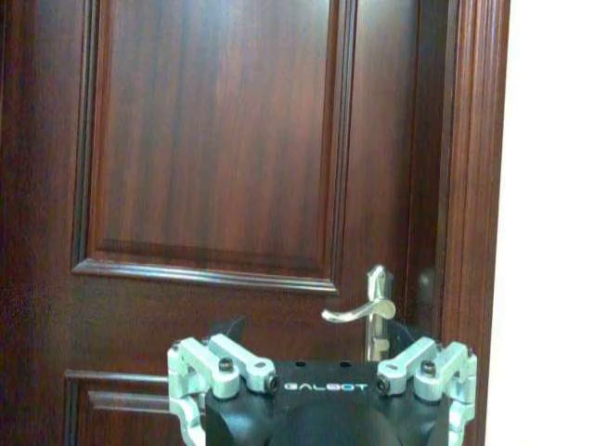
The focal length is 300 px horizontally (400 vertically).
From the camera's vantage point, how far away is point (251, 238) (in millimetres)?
512

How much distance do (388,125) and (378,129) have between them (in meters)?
0.018

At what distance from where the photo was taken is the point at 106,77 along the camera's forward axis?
1.646ft

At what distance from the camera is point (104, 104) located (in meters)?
0.502

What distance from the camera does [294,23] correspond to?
51.5 cm

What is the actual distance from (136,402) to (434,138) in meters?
0.568

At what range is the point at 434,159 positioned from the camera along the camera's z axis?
45.4 centimetres

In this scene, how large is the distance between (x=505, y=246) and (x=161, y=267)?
0.535 metres

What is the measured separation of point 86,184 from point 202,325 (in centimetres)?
26.0

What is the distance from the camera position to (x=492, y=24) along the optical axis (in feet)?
1.350

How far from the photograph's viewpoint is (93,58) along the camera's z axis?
50.0 cm

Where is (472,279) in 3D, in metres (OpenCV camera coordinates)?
(0.233, 0.057, 0.409)

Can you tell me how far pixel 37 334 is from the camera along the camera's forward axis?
1.609 ft

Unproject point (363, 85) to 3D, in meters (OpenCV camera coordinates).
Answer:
(0.106, -0.177, 0.517)

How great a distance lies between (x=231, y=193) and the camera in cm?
51.1

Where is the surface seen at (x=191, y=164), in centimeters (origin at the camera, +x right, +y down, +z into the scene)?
(-18.4, -7.4, 50.9)

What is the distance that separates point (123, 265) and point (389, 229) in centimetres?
44.4

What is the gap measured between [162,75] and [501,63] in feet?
1.686
